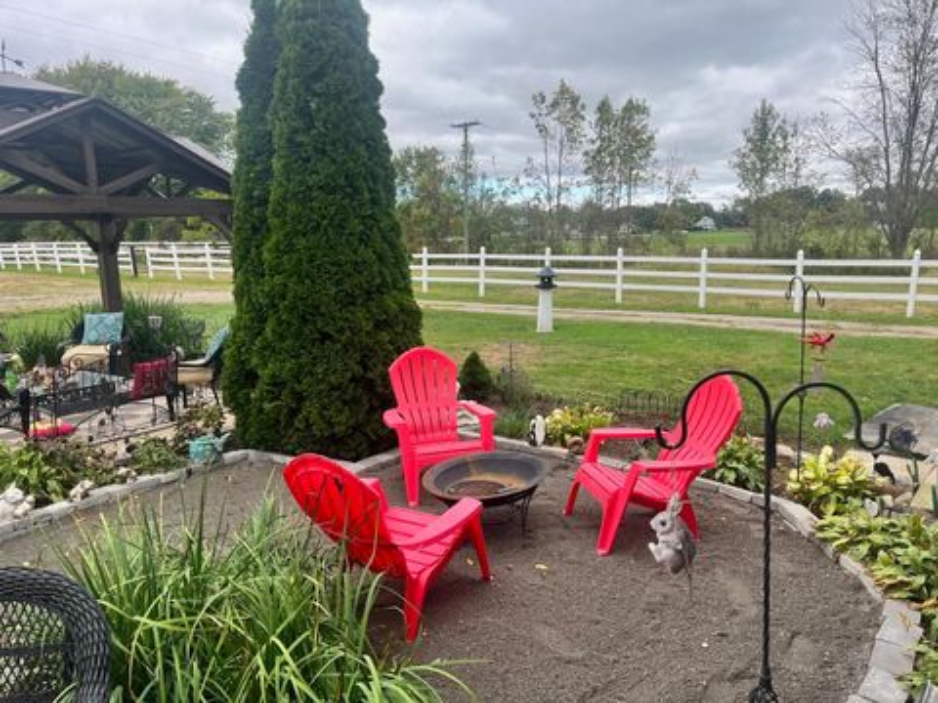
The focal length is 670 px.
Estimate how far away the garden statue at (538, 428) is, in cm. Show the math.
Edge pixels: (539, 413), (536, 447)
True size ≈ 26.3 cm
Size in the image = sqrt((539 - 536)^2 + (447 - 413)^2) = 34 px
Depth = focal length * true size / size in the image = 670 * 26.3 / 34 = 518.3 cm
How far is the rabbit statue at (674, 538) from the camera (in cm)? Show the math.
Edge pixels: (665, 508), (690, 596)
True size ≈ 25.8 cm
Size in the image = sqrt((690 - 665)^2 + (596 - 508)^2) = 91 px
Depth = focal length * true size / size in the image = 670 * 25.8 / 91 = 190.0 cm
